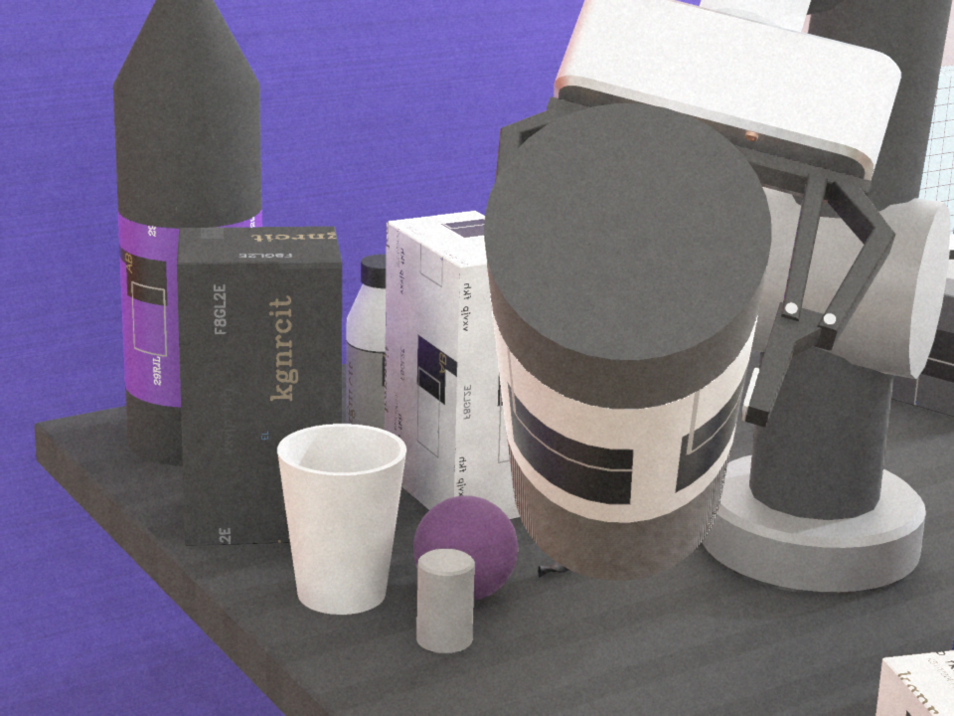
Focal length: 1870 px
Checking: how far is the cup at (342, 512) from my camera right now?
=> 96.9 cm.
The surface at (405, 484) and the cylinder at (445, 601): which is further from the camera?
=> The surface at (405, 484).
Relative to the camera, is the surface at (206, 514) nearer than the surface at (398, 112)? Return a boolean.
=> True
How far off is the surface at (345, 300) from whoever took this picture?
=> 148.0 cm.
